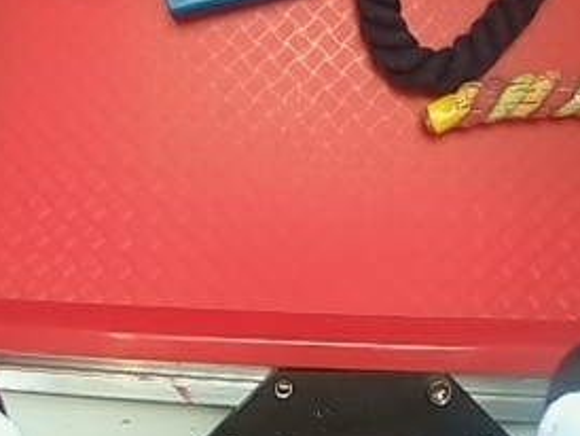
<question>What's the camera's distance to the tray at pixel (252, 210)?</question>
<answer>Around 11.3 inches</answer>
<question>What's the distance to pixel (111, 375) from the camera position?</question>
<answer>Around 11.5 inches</answer>
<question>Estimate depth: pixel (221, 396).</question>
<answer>Around 11.5 inches</answer>
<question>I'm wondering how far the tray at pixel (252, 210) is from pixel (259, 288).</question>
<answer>Around 1.3 inches</answer>
